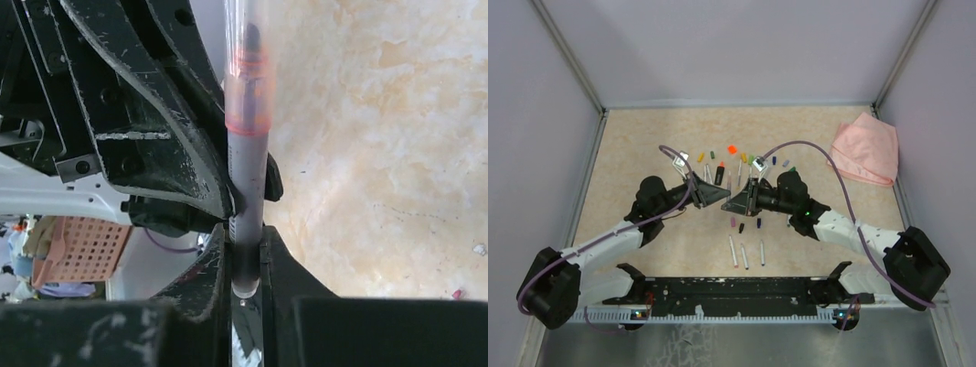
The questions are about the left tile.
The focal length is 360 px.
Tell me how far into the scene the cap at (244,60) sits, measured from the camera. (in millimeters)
79 millimetres
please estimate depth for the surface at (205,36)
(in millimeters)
662 millimetres
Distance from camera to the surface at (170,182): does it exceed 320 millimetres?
no
